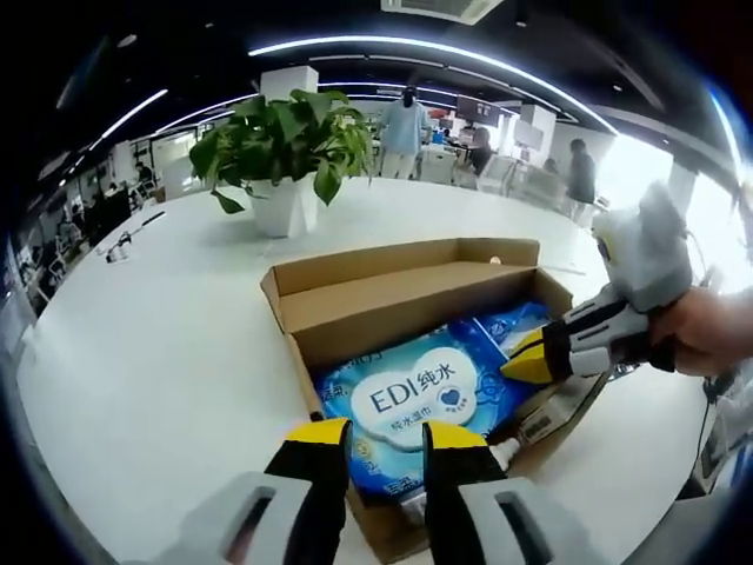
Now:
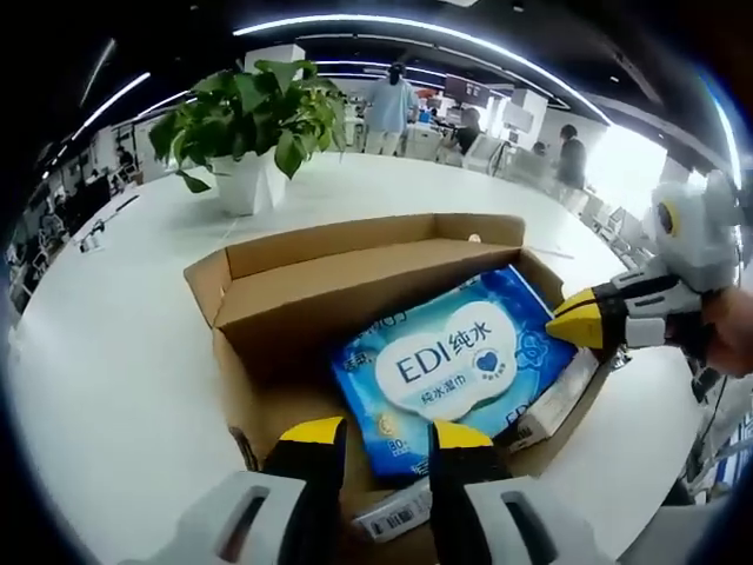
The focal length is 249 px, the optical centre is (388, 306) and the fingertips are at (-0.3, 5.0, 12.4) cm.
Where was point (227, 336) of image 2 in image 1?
[296, 342]
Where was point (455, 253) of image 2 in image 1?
[479, 274]
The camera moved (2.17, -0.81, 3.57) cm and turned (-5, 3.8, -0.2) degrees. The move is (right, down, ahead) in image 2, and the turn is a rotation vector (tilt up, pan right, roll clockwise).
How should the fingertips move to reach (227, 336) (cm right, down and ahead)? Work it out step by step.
Same point in image 1: (296, 342)
Lens distortion: too large to triangulate
Estimated depth ≈ 13.2 cm
Right of the camera ≈ -10.1 cm
Down from the camera ≈ 1.9 cm
From the fingertips = (right, down, depth) − fingertips = (-10.1, 1.9, 13.2) − (-0.3, 5.0, 12.4) = (-9.8, -3.1, 0.8) cm
Would closing now pinch that exact spot? no
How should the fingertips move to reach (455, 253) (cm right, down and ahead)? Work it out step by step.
Same point in image 1: (479, 274)
Lens distortion: small
With the camera's turn undone = (479, 274) rotated by (5, -3.8, 0.2) degrees = (462, 253)
Disparity in x = 462 − 455 = 7 px, too small to triangulate
Estimated depth ≈ 22.0 cm
Right of the camera ≈ 6.2 cm
Down from the camera ≈ -4.9 cm
From the fingertips = (right, down, depth) − fingertips = (6.2, -4.9, 22.0) − (-0.3, 5.0, 12.4) = (6.5, -9.9, 9.6) cm
Would closing now pinch that exact spot? no
